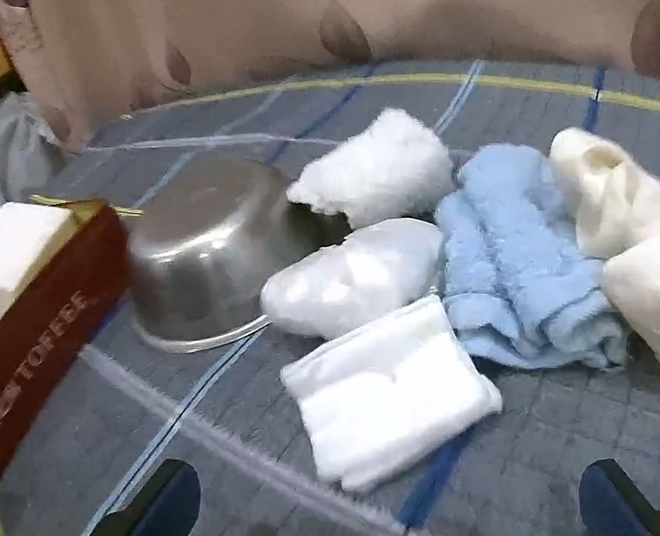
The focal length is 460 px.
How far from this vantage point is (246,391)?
0.576 ft

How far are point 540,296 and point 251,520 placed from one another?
0.119m

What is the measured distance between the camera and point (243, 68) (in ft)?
1.696

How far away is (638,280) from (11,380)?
0.905 feet

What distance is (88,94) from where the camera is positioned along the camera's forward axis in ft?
2.074

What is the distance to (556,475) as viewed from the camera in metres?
0.115

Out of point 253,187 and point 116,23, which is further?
point 116,23

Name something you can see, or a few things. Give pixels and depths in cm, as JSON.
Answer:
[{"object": "folded white cloth", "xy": [388, 396], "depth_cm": 13.6}, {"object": "upturned steel bowl", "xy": [203, 259], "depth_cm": 20.1}, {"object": "light blue towel", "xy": [521, 274], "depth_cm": 13.8}, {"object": "cream cloth", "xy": [650, 252], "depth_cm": 10.9}, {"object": "red-sided tin", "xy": [1, 363], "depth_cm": 18.6}]

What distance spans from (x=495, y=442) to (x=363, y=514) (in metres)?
0.048

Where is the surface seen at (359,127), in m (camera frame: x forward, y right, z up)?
(0.339, 0.020, 0.109)

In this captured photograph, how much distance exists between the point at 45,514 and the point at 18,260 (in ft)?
0.491

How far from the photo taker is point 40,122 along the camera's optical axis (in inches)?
32.91

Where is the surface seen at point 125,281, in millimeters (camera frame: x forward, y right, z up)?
(265, -128, -5)

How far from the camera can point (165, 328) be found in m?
0.214

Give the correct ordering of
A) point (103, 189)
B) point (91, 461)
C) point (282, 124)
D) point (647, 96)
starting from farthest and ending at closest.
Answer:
point (103, 189)
point (282, 124)
point (647, 96)
point (91, 461)

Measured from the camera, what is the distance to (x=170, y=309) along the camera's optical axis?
21.0cm

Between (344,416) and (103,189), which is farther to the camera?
(103,189)

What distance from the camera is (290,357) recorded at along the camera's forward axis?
7.22 inches
